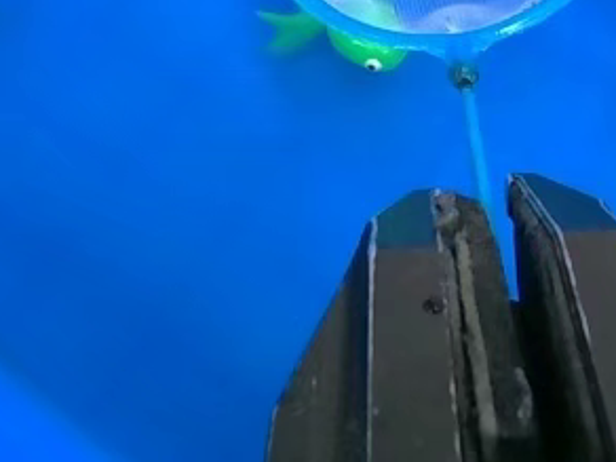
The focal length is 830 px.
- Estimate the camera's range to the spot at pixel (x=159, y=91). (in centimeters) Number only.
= 22.6
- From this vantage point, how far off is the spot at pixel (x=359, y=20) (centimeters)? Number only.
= 16.7
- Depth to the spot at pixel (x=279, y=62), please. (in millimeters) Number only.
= 221
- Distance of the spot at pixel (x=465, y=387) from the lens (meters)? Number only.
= 0.064
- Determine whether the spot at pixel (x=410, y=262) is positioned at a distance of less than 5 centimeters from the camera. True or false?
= False
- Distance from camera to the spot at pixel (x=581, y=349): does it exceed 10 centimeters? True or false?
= False
